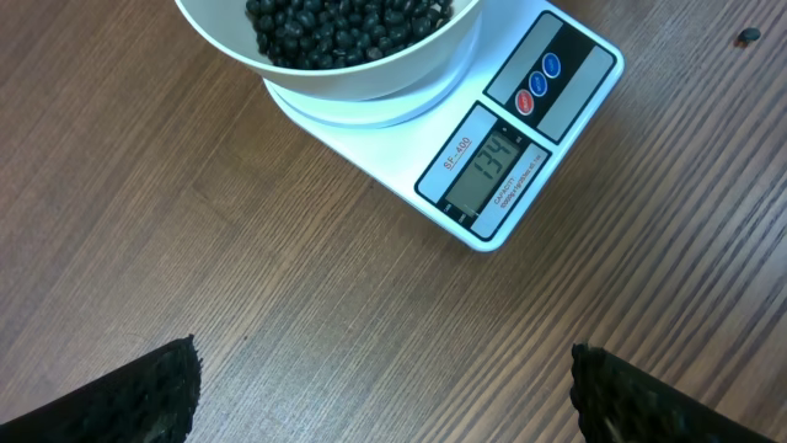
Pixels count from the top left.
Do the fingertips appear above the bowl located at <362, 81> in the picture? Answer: no
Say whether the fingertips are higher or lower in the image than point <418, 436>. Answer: higher
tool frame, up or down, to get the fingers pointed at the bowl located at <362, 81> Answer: up
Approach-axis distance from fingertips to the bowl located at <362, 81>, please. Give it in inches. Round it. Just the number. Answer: 5
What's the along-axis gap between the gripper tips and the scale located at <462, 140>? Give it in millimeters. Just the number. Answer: 166
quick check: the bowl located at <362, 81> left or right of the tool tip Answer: left
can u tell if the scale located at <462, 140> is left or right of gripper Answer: right
